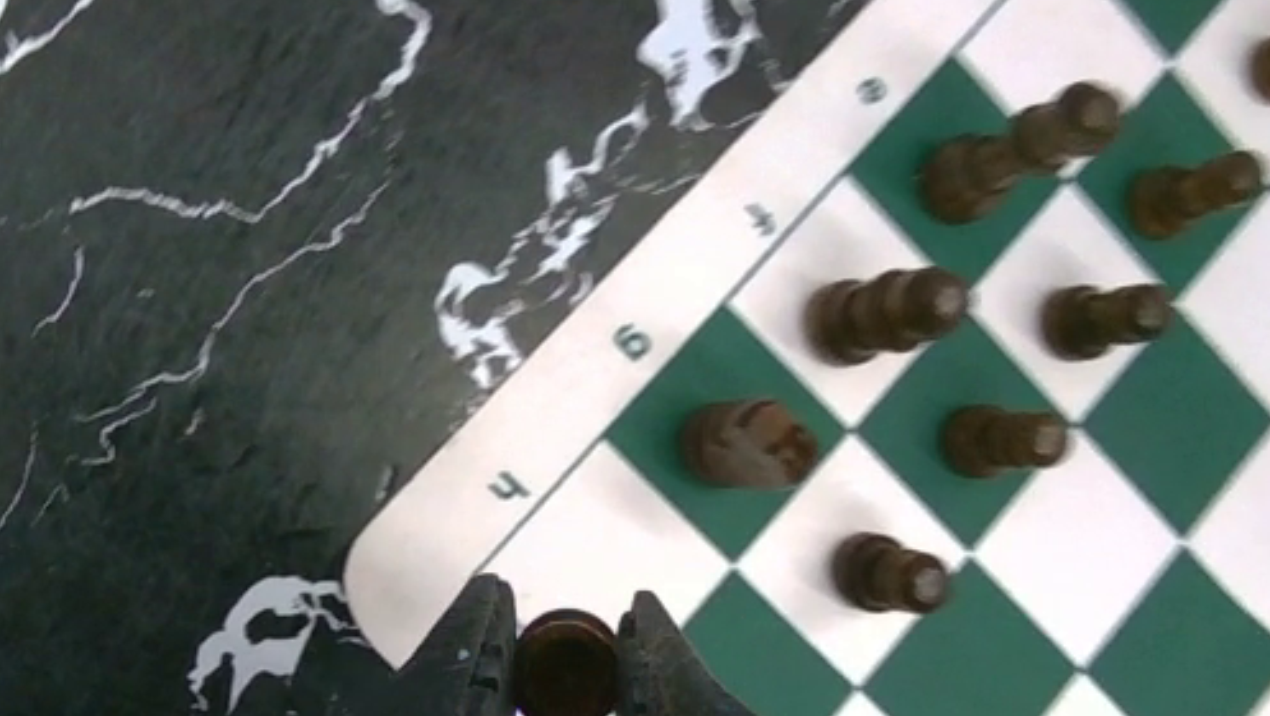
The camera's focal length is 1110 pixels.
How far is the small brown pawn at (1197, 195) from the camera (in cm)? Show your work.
Physical size ≈ 2.6 cm
Endpoints: (1131, 210), (1261, 181)
Size in pixels = √((1261 - 1131)² + (210 - 181)²) = 133 px
Distance = focal length · physical size / size in pixels = 1110 · 2.6 / 133 = 21.7 cm
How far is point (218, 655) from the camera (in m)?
0.201
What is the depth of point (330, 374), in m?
0.205
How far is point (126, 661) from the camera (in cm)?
19.8
